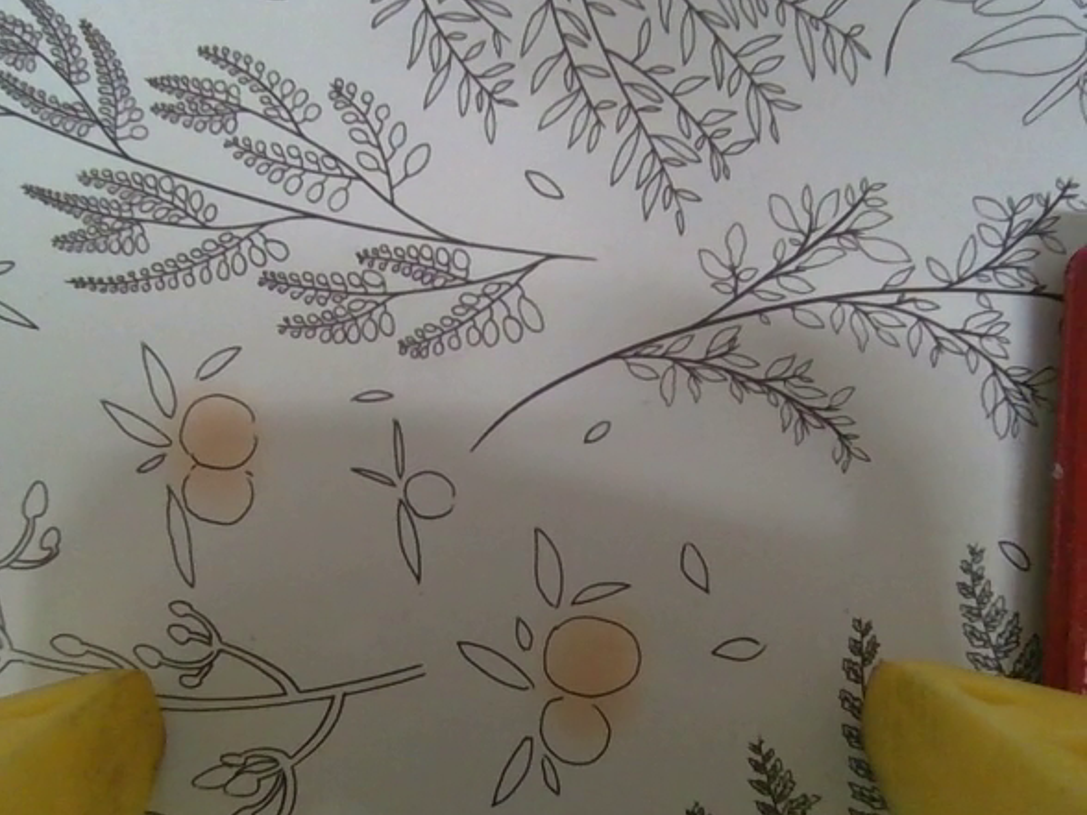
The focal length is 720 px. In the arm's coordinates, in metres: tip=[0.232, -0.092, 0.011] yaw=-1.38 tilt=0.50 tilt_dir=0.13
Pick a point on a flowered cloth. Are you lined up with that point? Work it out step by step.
Flowered cloth: at (461, 359)
Where the gripper would land: (515, 693)
Offset right in the picture ≈ -0.007 m
Offset up in the picture ≈ 0.044 m
Picture right, in the arm's axes = (cos(yaw), sin(yaw)) = (cos(-1.38), sin(-1.38)) = (0.190, -0.982)
Picture up, in the arm's axes = (-sin(yaw), cos(yaw)) = (0.982, 0.190)
Move = offset right × picture right + offset up × picture up = -0.007 × (0.190, -0.982) + 0.044 × (0.982, 0.190) = (0.042, 0.015) m
New position = tip + move = (0.232, -0.092) + (0.042, 0.015) = (0.274, -0.077) m
Distance to move = √(0.042² + 0.015²) = 0.045 m
Lined up (within 0.02 m)? 0.045 ≥ 0.02, so no
